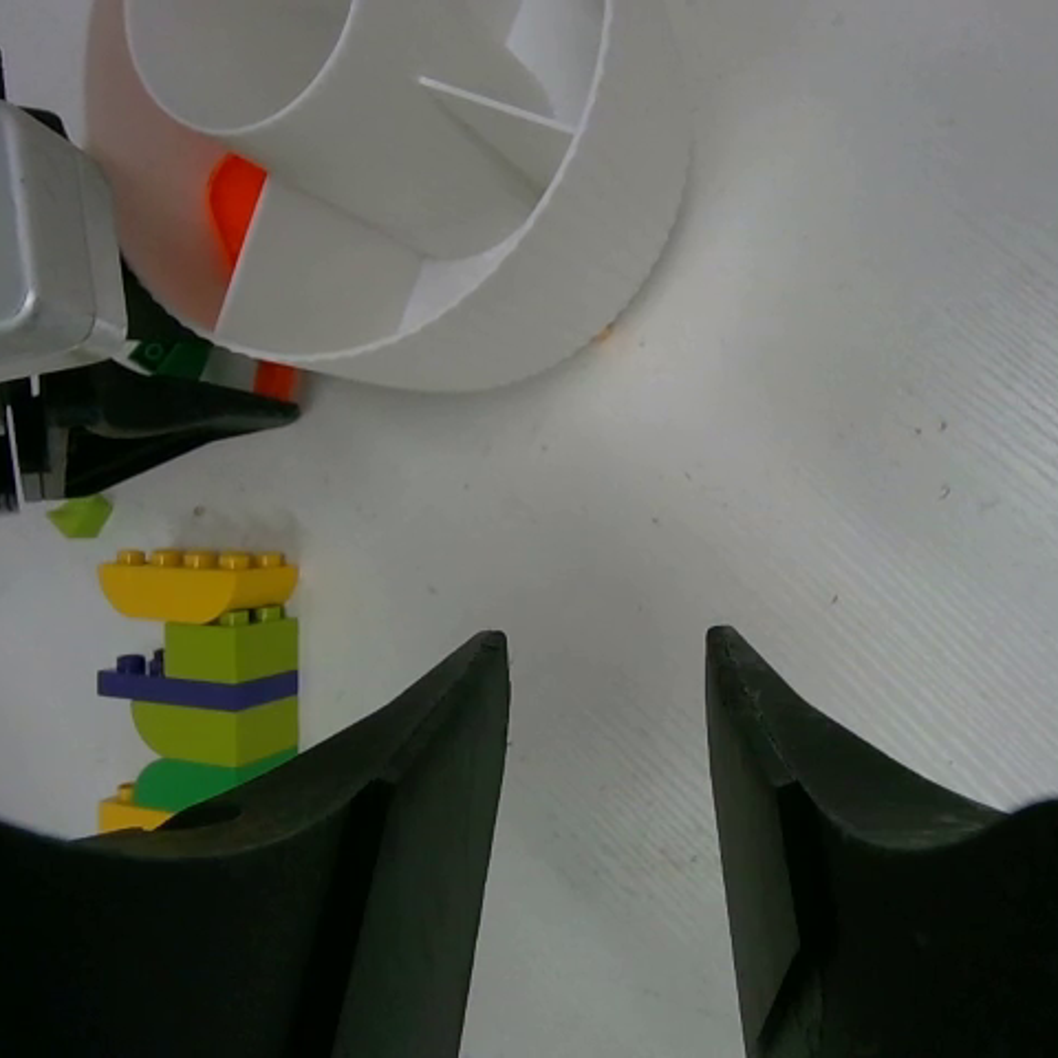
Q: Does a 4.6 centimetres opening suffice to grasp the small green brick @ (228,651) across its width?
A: yes
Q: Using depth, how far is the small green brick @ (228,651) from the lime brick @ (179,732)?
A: roughly 3.7 centimetres
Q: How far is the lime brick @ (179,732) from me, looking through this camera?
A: roughly 30.1 centimetres
